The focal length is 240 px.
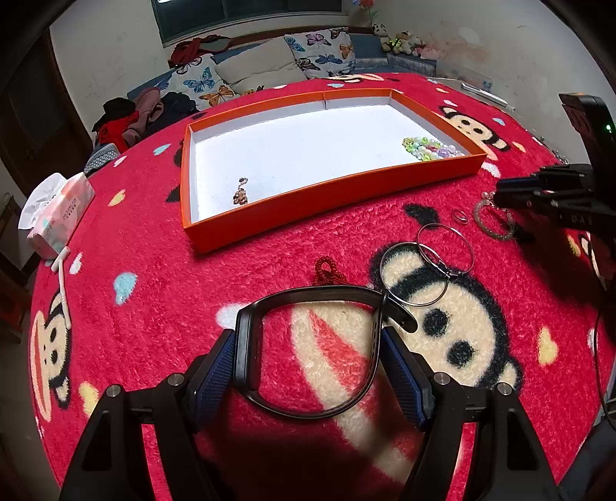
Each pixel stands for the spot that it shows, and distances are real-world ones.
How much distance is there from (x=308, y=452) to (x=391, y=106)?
1.366 feet

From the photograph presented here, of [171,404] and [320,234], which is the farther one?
[320,234]

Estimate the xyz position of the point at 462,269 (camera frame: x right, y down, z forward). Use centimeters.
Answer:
(11.1, 0.1, 14.5)

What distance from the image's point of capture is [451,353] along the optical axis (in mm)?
117

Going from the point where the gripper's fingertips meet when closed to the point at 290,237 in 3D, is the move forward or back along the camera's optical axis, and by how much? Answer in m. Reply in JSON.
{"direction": "forward", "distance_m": 0.037}

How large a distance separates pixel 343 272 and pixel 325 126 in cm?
20.0

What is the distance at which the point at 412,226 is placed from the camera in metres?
0.167

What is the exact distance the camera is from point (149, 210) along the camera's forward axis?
0.666 feet

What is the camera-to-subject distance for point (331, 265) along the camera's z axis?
0.152 metres

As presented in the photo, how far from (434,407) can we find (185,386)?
0.087 metres

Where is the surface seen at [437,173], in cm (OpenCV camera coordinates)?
(11.9, -8.7, 18.2)

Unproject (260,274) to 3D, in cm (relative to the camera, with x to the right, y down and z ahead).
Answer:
(-3.2, 0.4, 15.4)

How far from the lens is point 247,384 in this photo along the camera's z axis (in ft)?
0.333

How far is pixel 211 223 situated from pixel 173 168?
0.170 meters

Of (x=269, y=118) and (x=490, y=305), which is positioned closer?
(x=490, y=305)

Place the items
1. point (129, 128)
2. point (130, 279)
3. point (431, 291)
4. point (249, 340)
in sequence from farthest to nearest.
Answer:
point (129, 128) > point (130, 279) > point (431, 291) > point (249, 340)

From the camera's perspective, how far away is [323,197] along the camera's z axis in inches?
6.40

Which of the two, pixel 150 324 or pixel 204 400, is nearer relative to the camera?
pixel 204 400

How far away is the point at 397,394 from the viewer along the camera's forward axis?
83mm

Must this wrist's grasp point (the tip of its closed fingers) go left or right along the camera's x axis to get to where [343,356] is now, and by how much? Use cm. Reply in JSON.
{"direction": "right", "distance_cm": 2.0}

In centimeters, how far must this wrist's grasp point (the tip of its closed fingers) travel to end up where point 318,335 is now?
0.7

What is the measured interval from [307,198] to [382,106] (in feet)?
0.867

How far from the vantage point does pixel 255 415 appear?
0.359 ft

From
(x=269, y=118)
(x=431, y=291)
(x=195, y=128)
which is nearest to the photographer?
(x=431, y=291)

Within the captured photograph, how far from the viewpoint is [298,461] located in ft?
0.311

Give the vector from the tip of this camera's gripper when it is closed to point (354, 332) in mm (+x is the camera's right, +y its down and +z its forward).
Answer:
(26, 2, 0)

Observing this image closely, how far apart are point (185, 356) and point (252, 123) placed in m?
0.275
